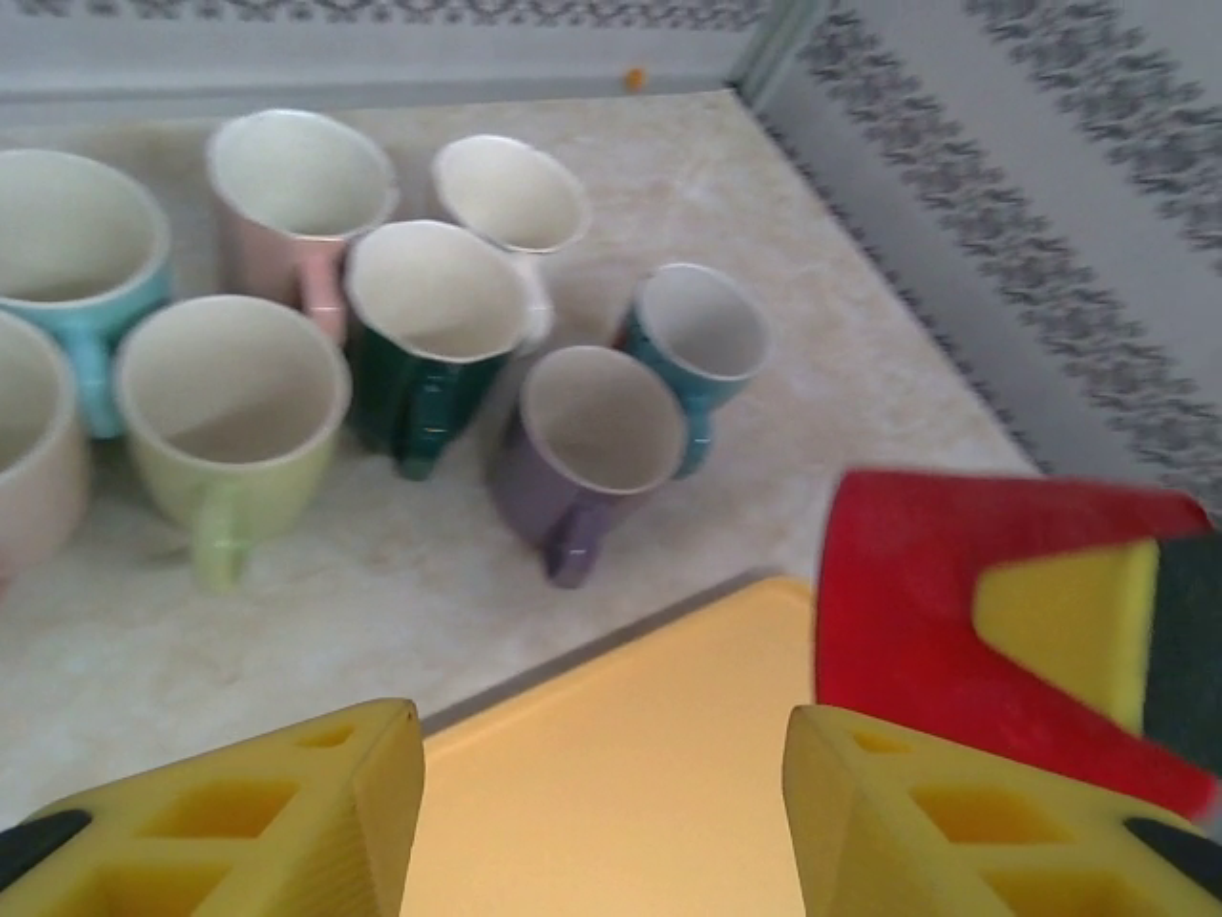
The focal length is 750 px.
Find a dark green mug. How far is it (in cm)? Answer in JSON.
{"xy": [440, 297], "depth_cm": 37.4}
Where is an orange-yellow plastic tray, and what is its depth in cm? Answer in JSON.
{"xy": [613, 791], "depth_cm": 36.9}
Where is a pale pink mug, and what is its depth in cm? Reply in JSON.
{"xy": [298, 180], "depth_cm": 36.8}
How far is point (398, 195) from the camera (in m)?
0.515
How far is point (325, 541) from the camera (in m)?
0.379
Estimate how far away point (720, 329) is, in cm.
44.4
